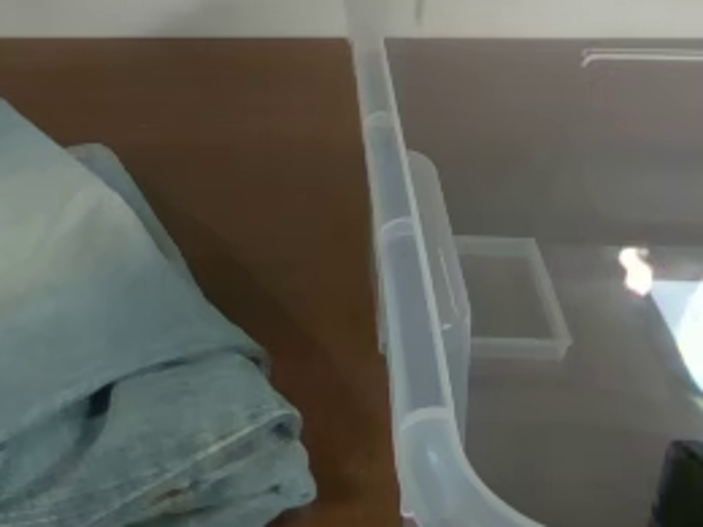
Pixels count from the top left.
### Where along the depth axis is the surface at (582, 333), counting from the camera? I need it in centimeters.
Approximately 37.4 centimeters.

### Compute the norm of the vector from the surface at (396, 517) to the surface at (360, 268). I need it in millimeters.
Approximately 135 millimeters.

